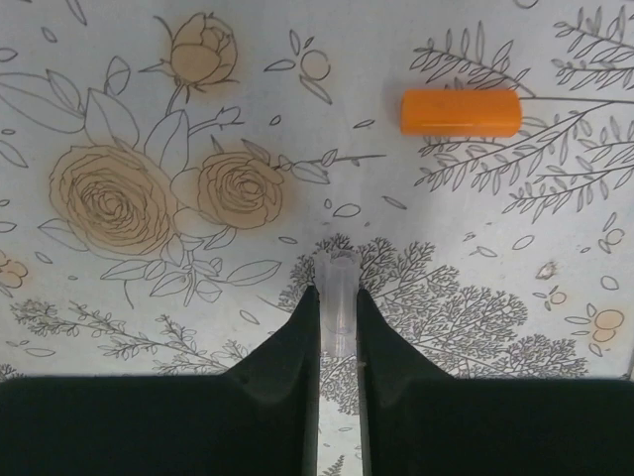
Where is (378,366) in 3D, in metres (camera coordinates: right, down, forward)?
(0.012, 0.025, 0.081)

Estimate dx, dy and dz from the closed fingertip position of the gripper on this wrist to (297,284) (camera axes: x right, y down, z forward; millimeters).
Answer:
(-15, -4, 2)

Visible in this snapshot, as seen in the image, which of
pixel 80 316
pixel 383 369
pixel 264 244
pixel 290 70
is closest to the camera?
pixel 383 369

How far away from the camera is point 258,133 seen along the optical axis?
12.4 centimetres

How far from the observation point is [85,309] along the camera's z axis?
0.532ft

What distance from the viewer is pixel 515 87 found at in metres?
0.112

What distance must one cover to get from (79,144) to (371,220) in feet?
0.294

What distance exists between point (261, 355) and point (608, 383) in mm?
68

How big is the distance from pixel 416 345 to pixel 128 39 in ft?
0.448

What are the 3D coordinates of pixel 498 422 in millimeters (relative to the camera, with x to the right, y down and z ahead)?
(14, 14, 31)

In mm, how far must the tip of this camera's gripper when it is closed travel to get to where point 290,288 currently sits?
18

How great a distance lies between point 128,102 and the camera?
4.79 inches

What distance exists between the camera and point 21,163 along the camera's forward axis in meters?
0.133

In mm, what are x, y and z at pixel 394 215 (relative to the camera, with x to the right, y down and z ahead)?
(25, -7, 134)

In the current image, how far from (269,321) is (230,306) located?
0.051ft

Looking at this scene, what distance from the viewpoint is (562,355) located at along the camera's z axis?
16.1cm

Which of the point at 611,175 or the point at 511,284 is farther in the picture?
the point at 511,284

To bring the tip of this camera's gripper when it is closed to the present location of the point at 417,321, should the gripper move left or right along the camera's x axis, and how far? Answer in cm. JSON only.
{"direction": "right", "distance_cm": 2.9}

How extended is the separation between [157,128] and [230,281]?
5.6 cm

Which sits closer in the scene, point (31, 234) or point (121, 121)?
point (121, 121)

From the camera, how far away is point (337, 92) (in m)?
0.116

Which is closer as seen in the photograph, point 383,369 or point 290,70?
point 383,369

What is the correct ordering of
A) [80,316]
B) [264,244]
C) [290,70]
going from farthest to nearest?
[80,316], [264,244], [290,70]

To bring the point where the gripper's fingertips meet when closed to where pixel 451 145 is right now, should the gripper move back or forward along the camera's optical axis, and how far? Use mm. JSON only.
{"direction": "back", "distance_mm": 27}

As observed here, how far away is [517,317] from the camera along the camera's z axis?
15.2 centimetres

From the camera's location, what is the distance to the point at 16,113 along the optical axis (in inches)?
4.94
